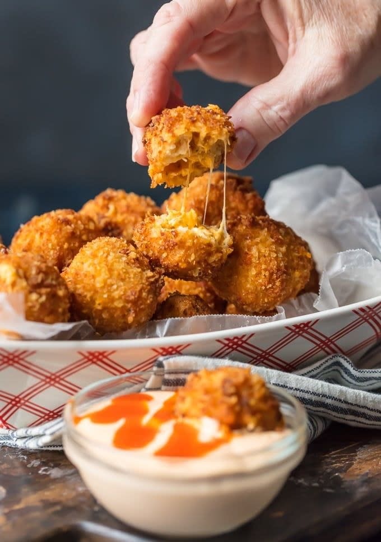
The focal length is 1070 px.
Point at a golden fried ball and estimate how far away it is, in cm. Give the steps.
Pixel: (230, 399)
Opposite edges: (179, 389), (279, 409)
Size in pixels = sqrt((279 - 179)^2 + (409 - 389)^2) = 102 px
Physical size: about 4.0 cm
Distance = focal length * physical size / size in pixels = 1070 * 4.0 / 102 = 42.0 cm
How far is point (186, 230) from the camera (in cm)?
51.6
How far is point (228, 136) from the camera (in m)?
0.514
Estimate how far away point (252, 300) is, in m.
0.542
